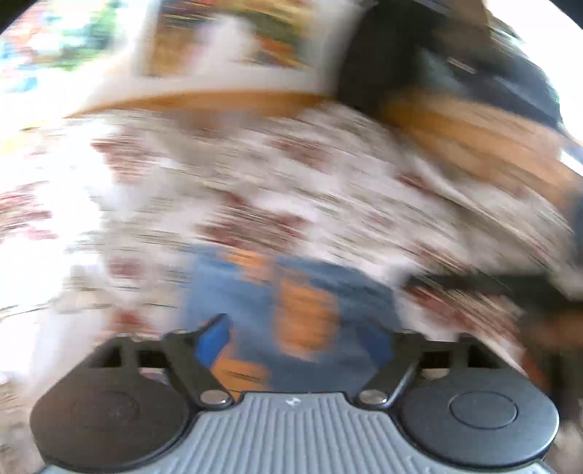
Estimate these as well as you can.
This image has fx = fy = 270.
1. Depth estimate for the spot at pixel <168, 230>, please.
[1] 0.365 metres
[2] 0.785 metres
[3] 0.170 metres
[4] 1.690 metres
1
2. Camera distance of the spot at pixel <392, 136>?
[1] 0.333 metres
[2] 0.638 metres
2
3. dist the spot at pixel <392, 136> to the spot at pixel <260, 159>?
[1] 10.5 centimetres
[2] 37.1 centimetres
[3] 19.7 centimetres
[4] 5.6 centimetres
2
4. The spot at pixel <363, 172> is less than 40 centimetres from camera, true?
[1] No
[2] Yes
1
